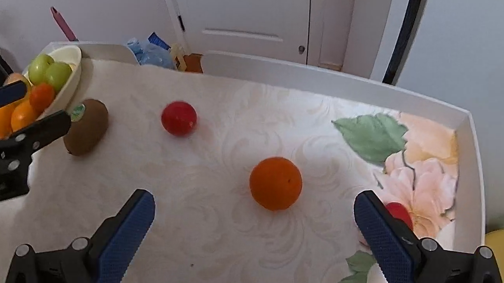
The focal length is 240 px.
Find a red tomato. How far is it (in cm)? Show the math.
Pixel: (179, 118)
Edge pixels: (179, 101), (179, 136)
Size in pixels = 136 - 101 = 35 px
Real size ≈ 3.0 cm
Distance from the camera = focal length × real size / size in pixels = 240 × 3.0 / 35 = 20.6 cm
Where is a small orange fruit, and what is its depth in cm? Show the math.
Pixel: (276, 178)
Edge pixels: (257, 164), (294, 202)
Size in pixels = √((294 - 257)² + (202 - 164)²) = 53 px
Real size ≈ 3.5 cm
Distance from the camera = focal length × real size / size in pixels = 240 × 3.5 / 53 = 15.8 cm
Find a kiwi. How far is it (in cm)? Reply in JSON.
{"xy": [91, 117], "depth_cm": 19.7}
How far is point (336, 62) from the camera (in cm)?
116.7
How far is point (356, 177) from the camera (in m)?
0.171
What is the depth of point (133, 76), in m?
0.263
